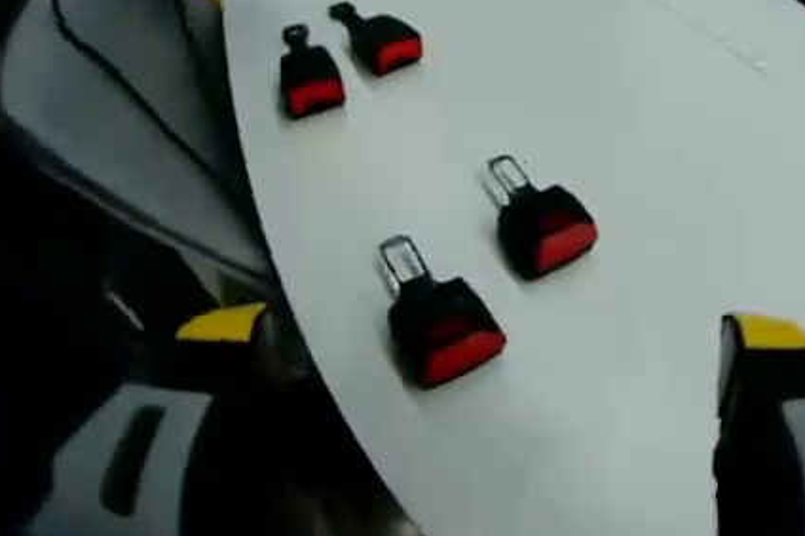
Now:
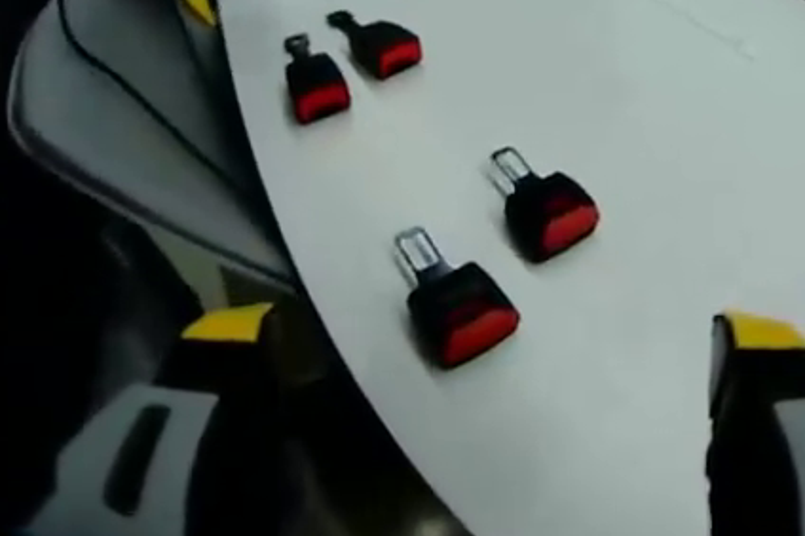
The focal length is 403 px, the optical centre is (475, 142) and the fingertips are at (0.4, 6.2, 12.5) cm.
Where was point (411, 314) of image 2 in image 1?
[391, 330]
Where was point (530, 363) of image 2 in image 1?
[518, 384]
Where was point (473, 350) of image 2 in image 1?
[454, 371]
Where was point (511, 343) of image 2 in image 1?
[496, 364]
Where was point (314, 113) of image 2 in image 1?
[306, 107]
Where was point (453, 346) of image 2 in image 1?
[433, 367]
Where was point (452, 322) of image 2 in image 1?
[434, 341]
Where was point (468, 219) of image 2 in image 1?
[458, 229]
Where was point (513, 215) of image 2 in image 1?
[506, 229]
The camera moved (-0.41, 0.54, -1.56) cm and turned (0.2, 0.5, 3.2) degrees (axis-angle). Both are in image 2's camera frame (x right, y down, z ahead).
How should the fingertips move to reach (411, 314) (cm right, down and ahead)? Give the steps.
In image 1: (391, 330)
Lens distortion: too large to triangulate
Depth ≈ 20.9 cm
Right of the camera ≈ -3.6 cm
Down from the camera ≈ 9.6 cm
From the fingertips = (right, down, depth) − fingertips = (-3.6, 9.6, 20.9) − (0.4, 6.2, 12.5) = (-4.0, 3.4, 8.4) cm
Between the fingers? no
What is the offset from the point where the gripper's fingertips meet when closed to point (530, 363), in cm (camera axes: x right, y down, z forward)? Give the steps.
In image 1: (518, 384)
Lens distortion: too large to triangulate
Depth ≈ 20.2 cm
Right of the camera ≈ 3.1 cm
Down from the camera ≈ 12.5 cm
From the fingertips = (right, down, depth) − fingertips = (3.1, 12.5, 20.2) − (0.4, 6.2, 12.5) = (2.7, 6.3, 7.7) cm
Between the fingers? no
